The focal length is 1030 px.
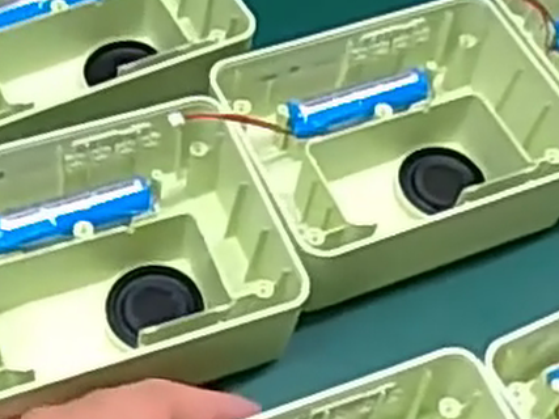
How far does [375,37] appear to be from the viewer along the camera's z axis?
47.2 cm

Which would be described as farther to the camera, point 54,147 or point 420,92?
point 420,92

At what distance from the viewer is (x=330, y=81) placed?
1.560 feet

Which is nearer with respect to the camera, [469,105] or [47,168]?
[47,168]

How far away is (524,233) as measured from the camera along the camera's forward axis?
18.33 inches

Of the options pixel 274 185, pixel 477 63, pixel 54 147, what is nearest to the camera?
pixel 54 147

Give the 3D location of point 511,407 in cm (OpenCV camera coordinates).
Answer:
(8.0, 6.8, 36.6)

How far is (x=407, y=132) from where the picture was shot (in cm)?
45.6

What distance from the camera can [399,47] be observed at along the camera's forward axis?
0.482m

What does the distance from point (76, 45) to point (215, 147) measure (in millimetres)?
98

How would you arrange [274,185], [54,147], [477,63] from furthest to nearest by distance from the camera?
[477,63], [274,185], [54,147]

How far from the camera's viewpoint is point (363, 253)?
1.361 feet

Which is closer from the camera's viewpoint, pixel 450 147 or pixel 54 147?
pixel 54 147

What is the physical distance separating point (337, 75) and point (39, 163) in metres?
0.144

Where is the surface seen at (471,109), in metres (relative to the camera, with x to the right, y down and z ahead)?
(0.085, -0.044, 0.463)

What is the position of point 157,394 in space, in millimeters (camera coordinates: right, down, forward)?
(-38, 58, 325)

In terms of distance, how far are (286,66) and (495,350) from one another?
6.26 inches

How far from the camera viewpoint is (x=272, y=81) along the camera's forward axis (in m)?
0.465

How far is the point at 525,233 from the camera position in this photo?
46.5 cm

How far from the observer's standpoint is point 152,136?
0.429 m

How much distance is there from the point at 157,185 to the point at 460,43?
162 millimetres

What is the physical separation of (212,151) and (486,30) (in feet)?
0.481

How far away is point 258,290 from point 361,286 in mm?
54
